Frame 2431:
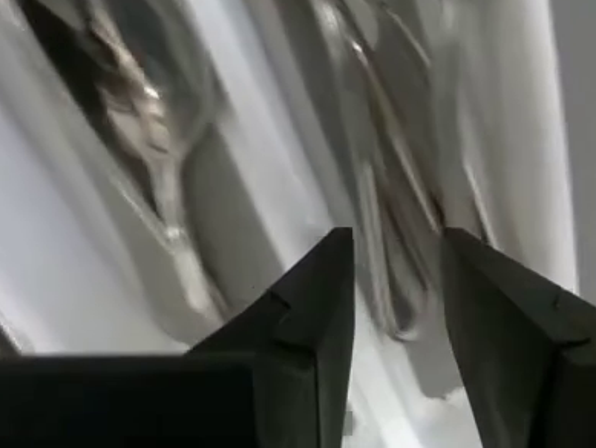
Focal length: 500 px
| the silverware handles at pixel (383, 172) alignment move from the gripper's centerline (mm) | 2 left and 10 up |
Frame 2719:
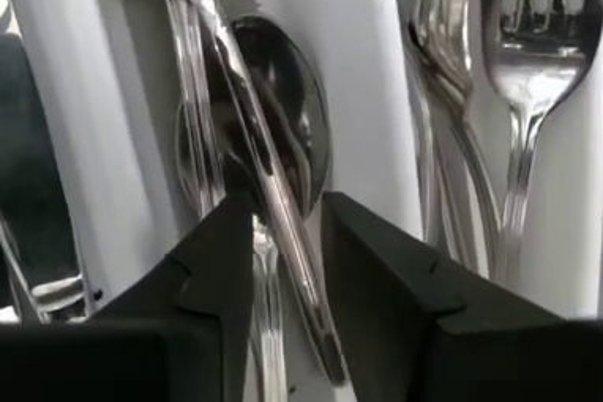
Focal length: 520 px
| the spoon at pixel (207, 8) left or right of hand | left |
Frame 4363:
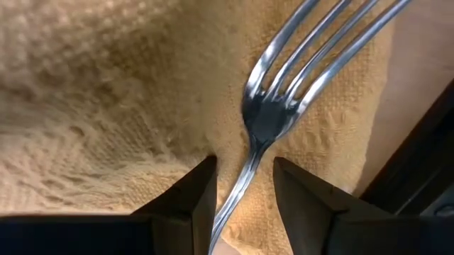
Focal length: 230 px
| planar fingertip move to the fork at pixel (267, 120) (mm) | 6 right and 26 up |
